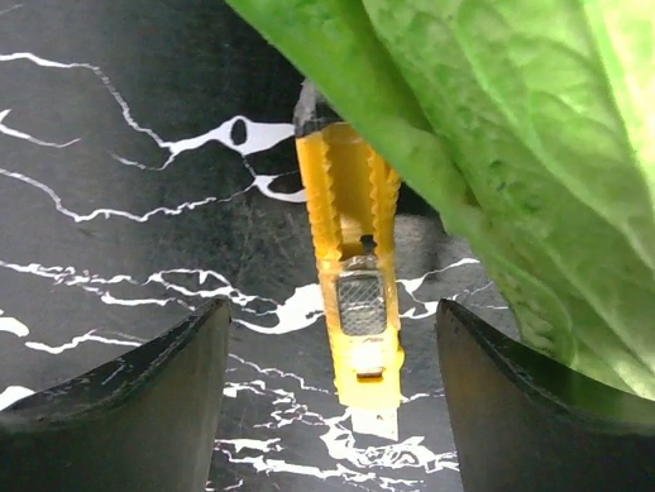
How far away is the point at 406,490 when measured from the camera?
0.233m

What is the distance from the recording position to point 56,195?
149mm

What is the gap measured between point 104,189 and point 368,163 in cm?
8.0

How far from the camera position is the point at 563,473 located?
66 millimetres

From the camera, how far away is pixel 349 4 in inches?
2.87

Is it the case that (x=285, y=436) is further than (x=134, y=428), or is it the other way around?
(x=285, y=436)

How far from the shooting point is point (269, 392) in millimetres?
197

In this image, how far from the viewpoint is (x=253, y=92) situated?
0.127 metres

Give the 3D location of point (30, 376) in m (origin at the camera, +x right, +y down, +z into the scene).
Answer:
(-0.119, 0.052, 0.200)

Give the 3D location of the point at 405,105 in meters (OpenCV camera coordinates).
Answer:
(0.013, -0.023, 0.080)

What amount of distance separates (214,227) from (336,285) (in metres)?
0.041

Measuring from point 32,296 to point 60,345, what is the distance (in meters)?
0.024

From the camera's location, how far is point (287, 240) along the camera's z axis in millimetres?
153

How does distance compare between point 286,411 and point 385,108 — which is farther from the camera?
point 286,411

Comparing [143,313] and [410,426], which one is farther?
[410,426]

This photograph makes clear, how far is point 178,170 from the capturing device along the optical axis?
141 mm

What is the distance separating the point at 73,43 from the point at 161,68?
2.2cm

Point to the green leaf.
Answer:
[564, 133]
